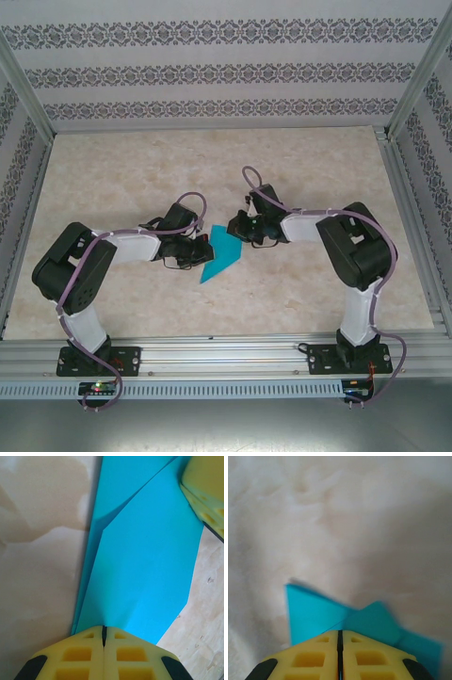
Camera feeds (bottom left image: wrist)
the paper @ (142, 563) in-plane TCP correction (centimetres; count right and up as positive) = [2.0, 3.3]
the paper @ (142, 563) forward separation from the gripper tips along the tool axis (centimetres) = 1.9
